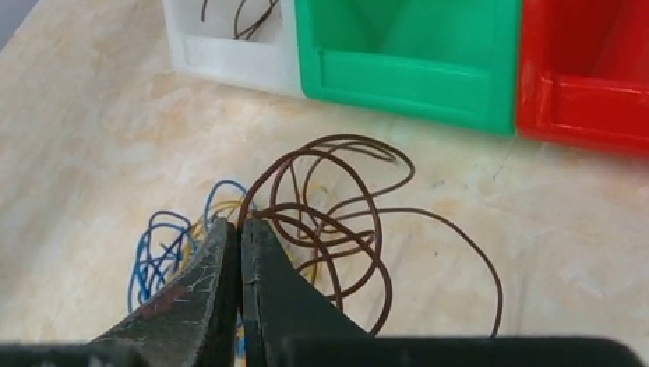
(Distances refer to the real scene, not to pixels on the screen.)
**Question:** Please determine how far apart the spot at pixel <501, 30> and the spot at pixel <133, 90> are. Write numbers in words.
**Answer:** thirty-two centimetres

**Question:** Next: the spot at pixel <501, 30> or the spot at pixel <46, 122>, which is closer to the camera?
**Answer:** the spot at pixel <501, 30>

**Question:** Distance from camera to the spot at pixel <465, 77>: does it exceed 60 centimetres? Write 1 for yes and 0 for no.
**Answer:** 0

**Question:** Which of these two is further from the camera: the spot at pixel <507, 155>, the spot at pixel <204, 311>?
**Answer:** the spot at pixel <507, 155>

